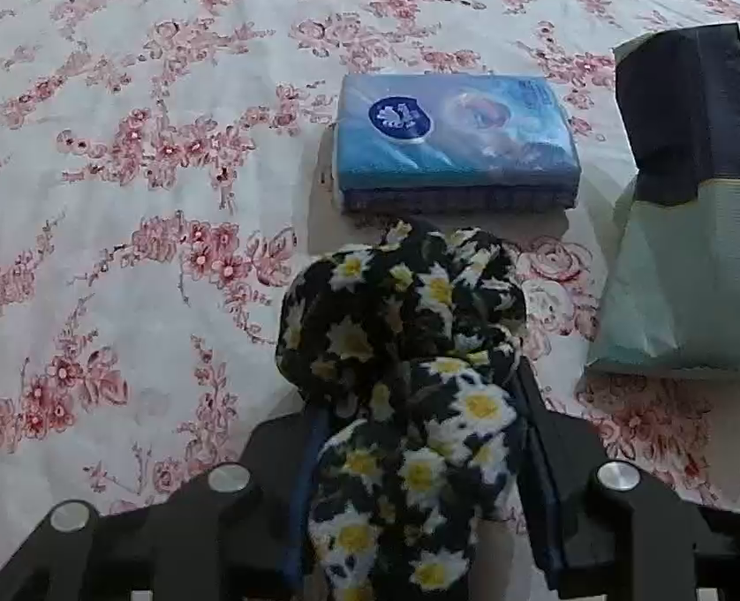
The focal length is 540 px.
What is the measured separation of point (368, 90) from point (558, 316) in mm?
93

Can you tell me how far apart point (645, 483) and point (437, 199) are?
0.339 feet

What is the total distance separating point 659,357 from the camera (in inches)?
4.71

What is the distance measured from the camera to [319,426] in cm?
9.7

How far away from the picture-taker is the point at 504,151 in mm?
150

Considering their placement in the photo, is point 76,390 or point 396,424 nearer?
point 396,424

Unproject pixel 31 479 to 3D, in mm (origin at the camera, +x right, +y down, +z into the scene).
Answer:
(-94, 51, 123)

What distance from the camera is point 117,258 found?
15.9 centimetres

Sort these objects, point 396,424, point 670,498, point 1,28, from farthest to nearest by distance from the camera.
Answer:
point 1,28 → point 396,424 → point 670,498

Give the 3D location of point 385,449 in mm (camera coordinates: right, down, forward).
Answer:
(2, 24, 86)

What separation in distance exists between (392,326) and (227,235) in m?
0.082

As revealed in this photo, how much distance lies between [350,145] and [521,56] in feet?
0.360

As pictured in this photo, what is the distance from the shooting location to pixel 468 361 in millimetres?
96

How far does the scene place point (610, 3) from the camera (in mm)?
243

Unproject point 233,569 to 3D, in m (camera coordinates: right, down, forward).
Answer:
(-0.020, 0.038, 0.068)

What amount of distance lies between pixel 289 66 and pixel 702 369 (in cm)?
19.0

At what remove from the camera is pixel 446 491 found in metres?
0.079

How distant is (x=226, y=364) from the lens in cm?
13.9

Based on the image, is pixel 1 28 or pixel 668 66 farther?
pixel 1 28

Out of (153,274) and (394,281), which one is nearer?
(394,281)

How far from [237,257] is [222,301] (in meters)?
0.015

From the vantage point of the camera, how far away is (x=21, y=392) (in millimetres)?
135

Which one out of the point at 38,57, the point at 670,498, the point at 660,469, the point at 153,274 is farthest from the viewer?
the point at 38,57
